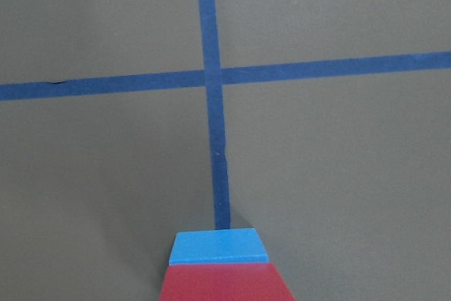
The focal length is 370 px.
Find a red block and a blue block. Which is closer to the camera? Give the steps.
Red block: pixel (243, 293), depth ≈ 13.9 cm
Blue block: pixel (234, 245), depth ≈ 19.2 cm
Comparison: 13.9 < 19.2
Closer: red block
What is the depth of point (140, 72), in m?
0.22
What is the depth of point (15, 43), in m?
0.22
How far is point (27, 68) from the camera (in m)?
0.22
